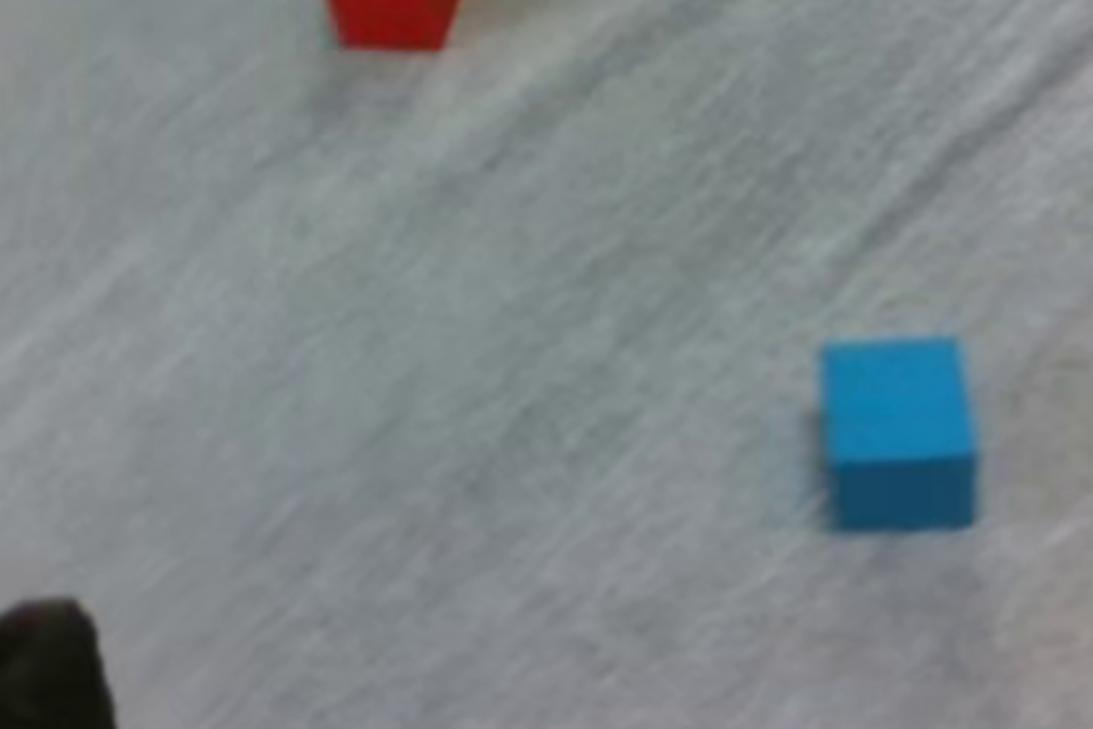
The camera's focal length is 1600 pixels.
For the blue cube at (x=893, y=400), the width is 3.7 cm.
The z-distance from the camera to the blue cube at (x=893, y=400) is 41.4 cm.
